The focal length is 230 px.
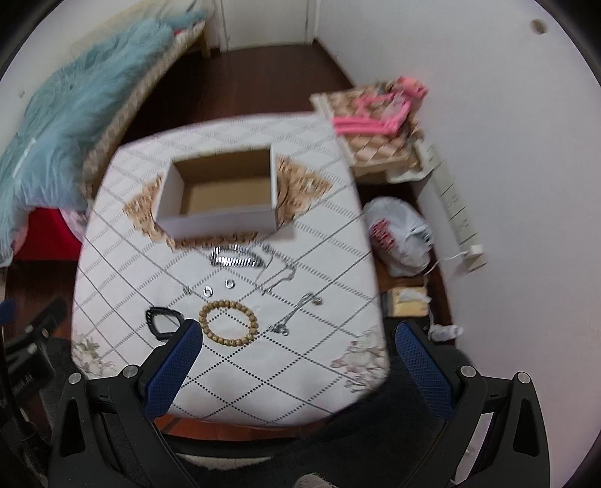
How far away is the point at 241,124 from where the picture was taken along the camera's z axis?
0.458 meters

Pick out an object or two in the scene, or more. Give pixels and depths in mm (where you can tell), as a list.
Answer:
- wooden bead bracelet (228, 324)
- power strip (456, 214): 611 mm
- white plastic bag (400, 237): 665 mm
- patterned table (210, 379): 280 mm
- silver link bracelet (237, 259)
- black bracelet (162, 322)

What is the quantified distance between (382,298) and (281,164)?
0.563m

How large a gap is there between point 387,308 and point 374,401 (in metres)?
0.516

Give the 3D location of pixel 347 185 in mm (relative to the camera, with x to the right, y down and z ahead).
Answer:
(88, -127, 401)

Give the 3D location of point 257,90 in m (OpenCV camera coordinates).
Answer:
(-0.270, -1.091, 1.234)

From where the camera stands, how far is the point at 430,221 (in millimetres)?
769

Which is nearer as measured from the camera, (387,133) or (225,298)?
(225,298)

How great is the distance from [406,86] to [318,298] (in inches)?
30.93

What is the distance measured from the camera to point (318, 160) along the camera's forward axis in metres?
0.420

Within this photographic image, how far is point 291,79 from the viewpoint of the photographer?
130.4cm

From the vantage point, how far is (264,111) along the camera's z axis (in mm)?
1145

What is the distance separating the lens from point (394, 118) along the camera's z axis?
0.643 m

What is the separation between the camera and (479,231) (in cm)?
51.9

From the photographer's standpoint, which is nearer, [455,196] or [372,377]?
[372,377]

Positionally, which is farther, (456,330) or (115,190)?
(456,330)

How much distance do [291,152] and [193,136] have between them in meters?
0.242

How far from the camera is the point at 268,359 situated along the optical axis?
0.970 feet
